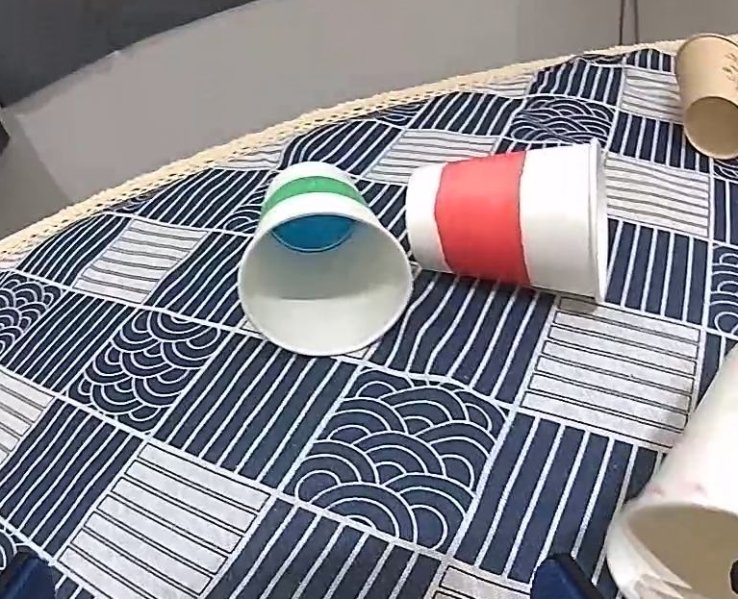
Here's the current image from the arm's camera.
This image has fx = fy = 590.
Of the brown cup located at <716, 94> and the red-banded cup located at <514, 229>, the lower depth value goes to the red-banded cup.
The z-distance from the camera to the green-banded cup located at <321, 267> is twelve inches.
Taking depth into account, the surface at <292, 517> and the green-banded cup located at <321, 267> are five inches apart.
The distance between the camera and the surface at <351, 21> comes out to thirty-eight inches.
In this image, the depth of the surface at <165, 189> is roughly seventeen inches.
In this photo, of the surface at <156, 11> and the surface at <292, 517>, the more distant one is the surface at <156, 11>.
